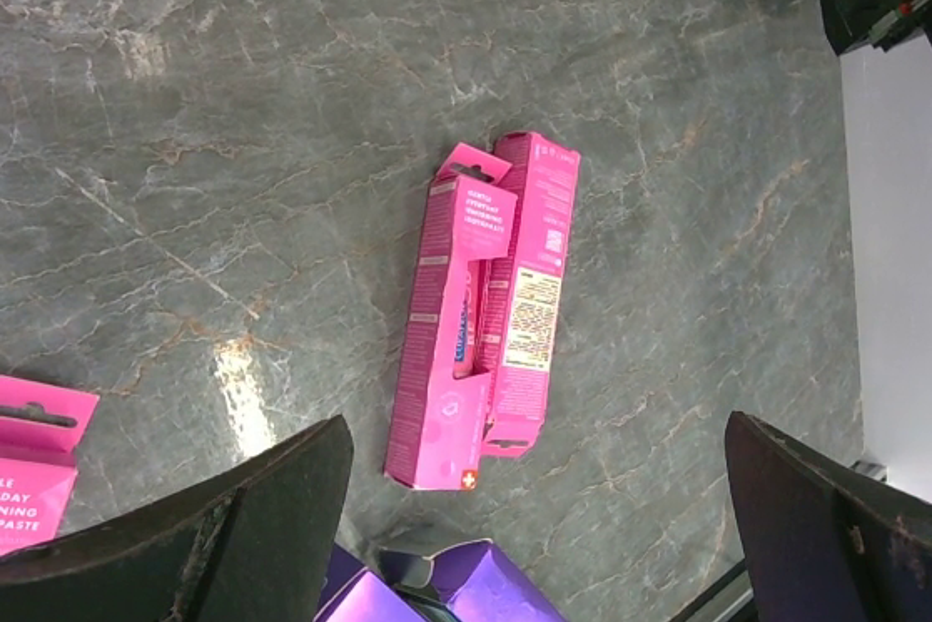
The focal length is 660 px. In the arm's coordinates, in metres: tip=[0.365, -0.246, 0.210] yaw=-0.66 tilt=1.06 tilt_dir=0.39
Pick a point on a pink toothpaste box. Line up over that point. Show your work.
Pink toothpaste box: at (42, 415)
Spot straight below the gripper: (258, 386)
Error right in the picture ≈ -0.081 m
Error up in the picture ≈ -0.006 m
Picture right, in the arm's axes = (cos(yaw), sin(yaw)) = (cos(-0.66), sin(-0.66)) = (0.790, -0.613)
Picture up, in the arm's axes = (-sin(yaw), cos(yaw)) = (0.613, 0.790)
Move = error right × picture right + error up × picture up = -0.081 × (0.790, -0.613) + (-0.006) × (0.613, 0.790) = (-0.068, 0.045) m
New position = tip + move = (0.365, -0.246) + (-0.068, 0.045) = (0.297, -0.201) m
Distance to move = √((-0.068)² + 0.045²) = 0.082 m
Lined up before moving (within 0.02 m)? 0.082 ≥ 0.02, so no
